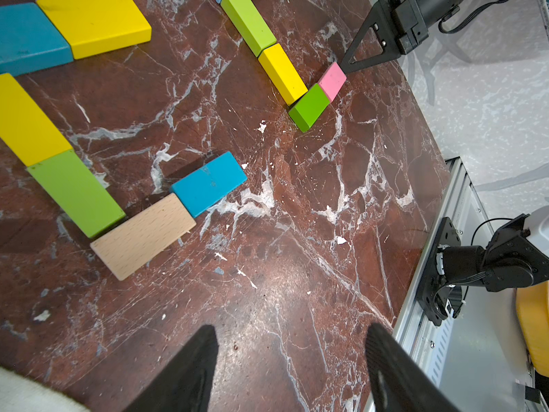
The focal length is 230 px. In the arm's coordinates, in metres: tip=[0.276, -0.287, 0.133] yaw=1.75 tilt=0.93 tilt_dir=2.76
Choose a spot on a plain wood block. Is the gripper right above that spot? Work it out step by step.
Plain wood block: at (140, 238)
Where the gripper would land: (207, 305)
Error right in the image ≈ -0.054 m
Error up in the image ≈ 0.046 m
Image right, in the arm's axes = (cos(yaw), sin(yaw)) = (cos(1.75), sin(1.75)) = (-0.178, 0.984)
Image up, in the arm's axes = (-sin(yaw), cos(yaw)) = (-0.984, -0.178)
Move = error right × image right + error up × image up = -0.054 × (-0.178, 0.984) + 0.046 × (-0.984, -0.178) = (-0.036, -0.061) m
Goal = tip + move = (0.276, -0.287) + (-0.036, -0.061) = (0.240, -0.348) m
Length of the move = √((-0.036)² + (-0.061)²) = 0.071 m
Lined up (within 0.02 m)? 0.071 ≥ 0.02, so no
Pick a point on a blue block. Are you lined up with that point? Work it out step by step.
Blue block: at (209, 183)
Where the gripper would land: (207, 305)
Error right in the image ≈ -0.012 m
Error up in the image ≈ 0.093 m
Image right, in the arm's axes = (cos(yaw), sin(yaw)) = (cos(1.75), sin(1.75)) = (-0.178, 0.984)
Image up, in the arm's axes = (-sin(yaw), cos(yaw)) = (-0.984, -0.178)
Move = error right × image right + error up × image up = -0.012 × (-0.178, 0.984) + 0.093 × (-0.984, -0.178) = (-0.089, -0.028) m
Goal = tip + move = (0.276, -0.287) + (-0.089, -0.028) = (0.187, -0.315) m
Length of the move = √((-0.089)² + (-0.028)²) = 0.093 m
Lined up (within 0.02 m)? 0.093 ≥ 0.02, so no
